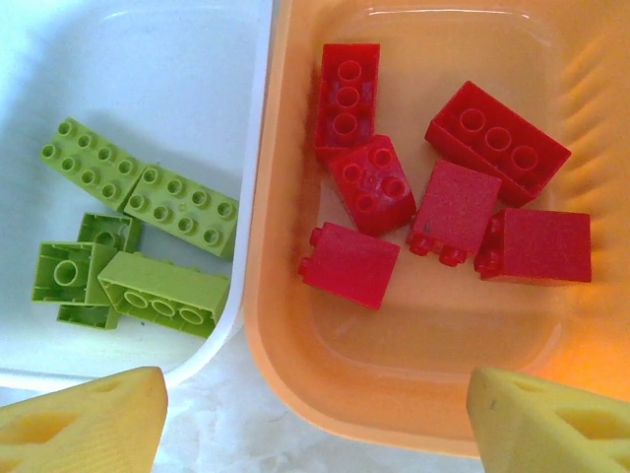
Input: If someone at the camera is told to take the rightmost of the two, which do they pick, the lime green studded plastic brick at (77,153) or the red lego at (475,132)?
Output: The red lego.
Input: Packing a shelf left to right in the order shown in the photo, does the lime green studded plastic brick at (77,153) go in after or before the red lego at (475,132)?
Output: Before.
